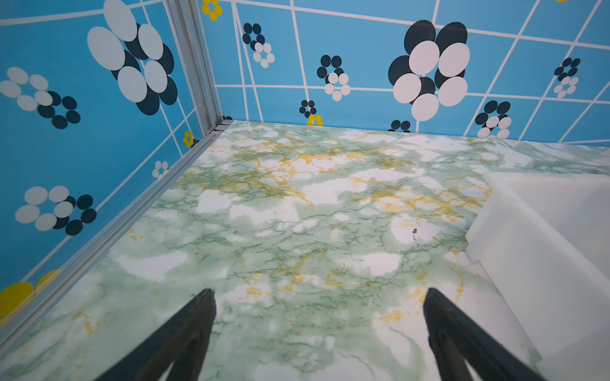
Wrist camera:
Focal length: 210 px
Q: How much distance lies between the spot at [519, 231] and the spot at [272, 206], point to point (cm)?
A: ~24.2 cm
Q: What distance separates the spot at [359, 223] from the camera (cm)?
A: ~25.6 cm
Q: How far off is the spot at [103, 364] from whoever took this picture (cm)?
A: ~15.3 cm
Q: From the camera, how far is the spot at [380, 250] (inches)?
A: ~9.0 in
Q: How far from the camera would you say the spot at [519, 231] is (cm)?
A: ~16.8 cm
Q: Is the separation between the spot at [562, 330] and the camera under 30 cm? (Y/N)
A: Y
